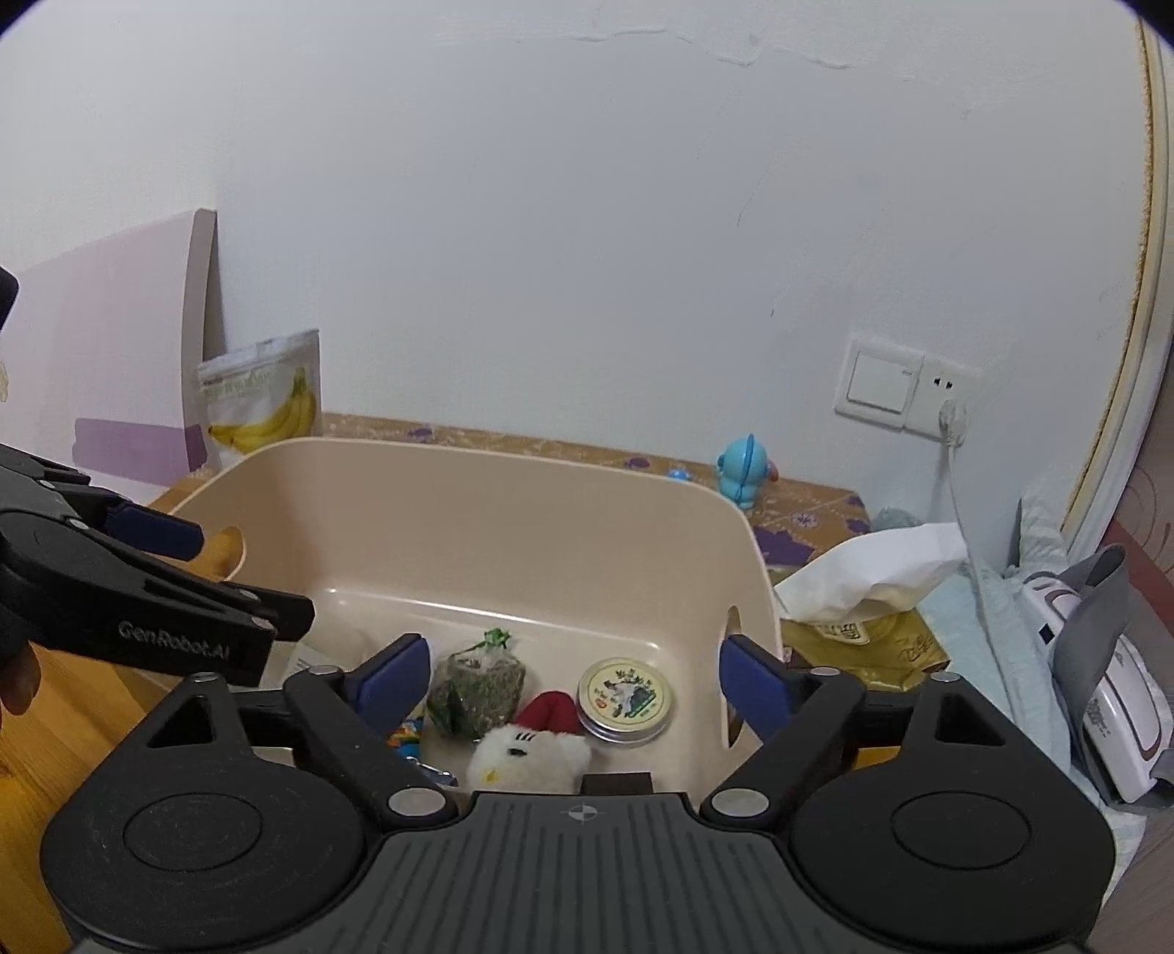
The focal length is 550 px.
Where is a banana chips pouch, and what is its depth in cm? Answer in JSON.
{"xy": [261, 397], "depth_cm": 40.8}
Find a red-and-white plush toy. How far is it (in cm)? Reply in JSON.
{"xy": [533, 749], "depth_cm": 22.7}
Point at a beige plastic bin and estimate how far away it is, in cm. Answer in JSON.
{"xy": [470, 470], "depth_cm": 31.6}
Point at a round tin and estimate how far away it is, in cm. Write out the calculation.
Location: (624, 701)
Endpoints: (576, 701), (673, 701)
Size in the image = 673 − 576 = 97 px
Actual size ≈ 5.3 cm
Distance = focal length × actual size / size in the image = 550 × 5.3 / 97 = 30.1 cm
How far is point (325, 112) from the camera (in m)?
0.45
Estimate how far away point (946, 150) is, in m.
0.37
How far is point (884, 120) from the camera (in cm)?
37.2
